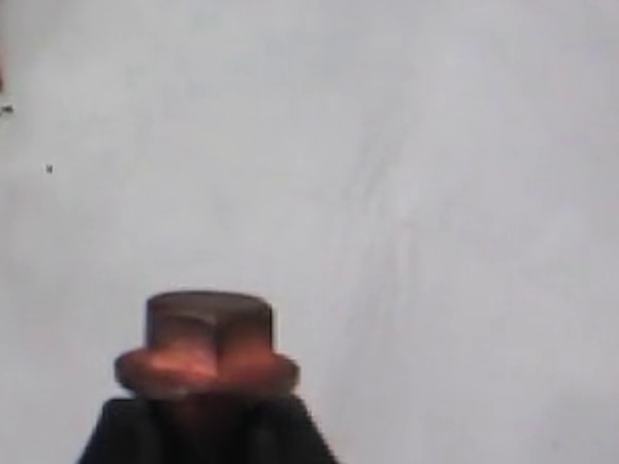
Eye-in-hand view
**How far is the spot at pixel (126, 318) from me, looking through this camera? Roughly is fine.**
Somewhere near 0.45 metres.

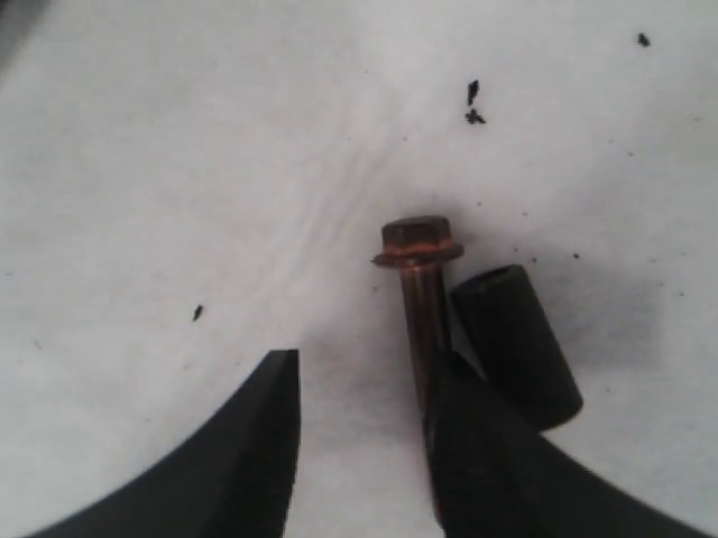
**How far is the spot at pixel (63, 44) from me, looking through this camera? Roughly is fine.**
Somewhere near 0.14 metres.

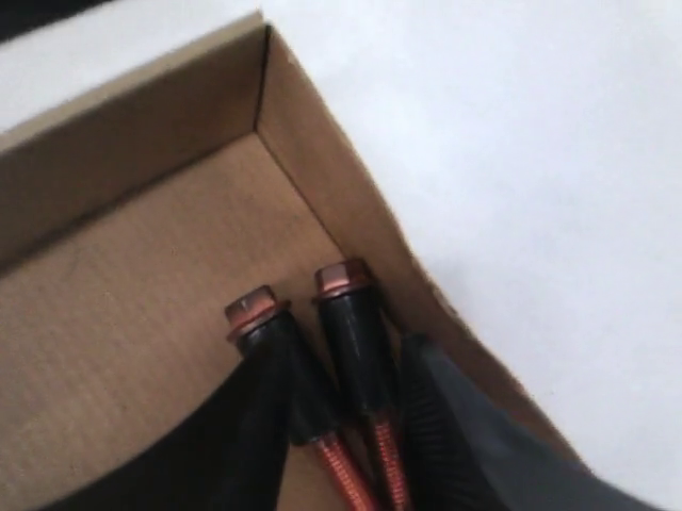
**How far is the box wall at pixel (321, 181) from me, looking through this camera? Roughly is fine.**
Somewhere near 0.15 metres.

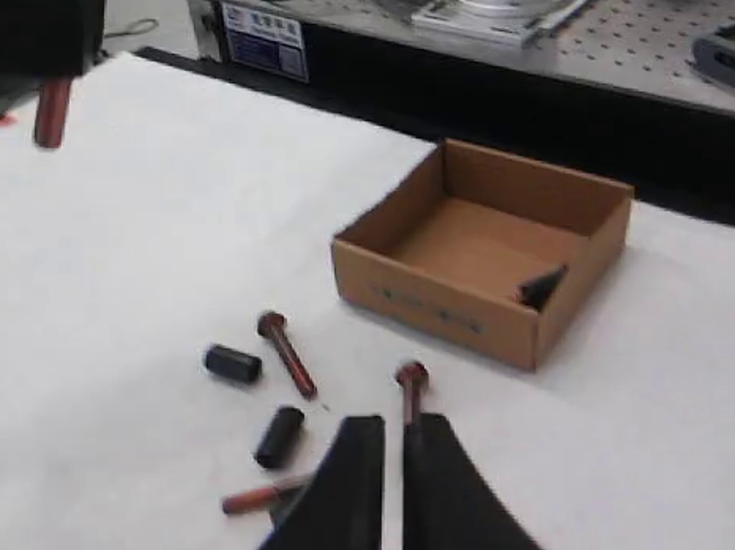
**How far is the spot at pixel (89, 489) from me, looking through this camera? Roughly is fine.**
Somewhere near 0.43 metres.

